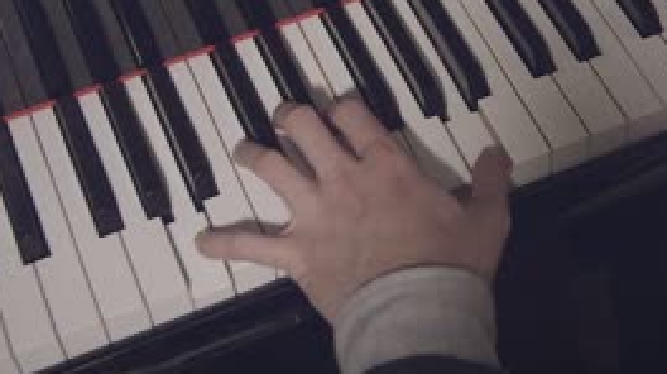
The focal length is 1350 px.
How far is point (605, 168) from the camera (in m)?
0.78
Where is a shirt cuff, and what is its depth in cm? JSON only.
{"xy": [415, 319], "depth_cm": 68.8}
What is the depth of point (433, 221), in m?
0.73
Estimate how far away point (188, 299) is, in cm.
72.2
